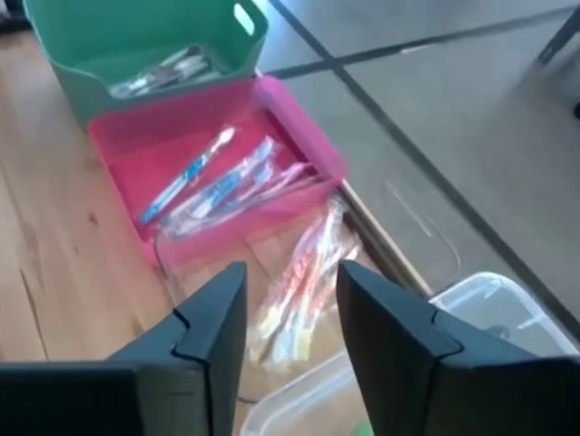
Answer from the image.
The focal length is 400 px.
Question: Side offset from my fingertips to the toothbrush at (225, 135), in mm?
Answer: 62 mm left.

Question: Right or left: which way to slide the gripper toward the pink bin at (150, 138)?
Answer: Left.

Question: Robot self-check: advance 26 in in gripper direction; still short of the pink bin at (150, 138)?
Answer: No.

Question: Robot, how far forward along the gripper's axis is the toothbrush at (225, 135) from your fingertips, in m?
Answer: 0.437 m.

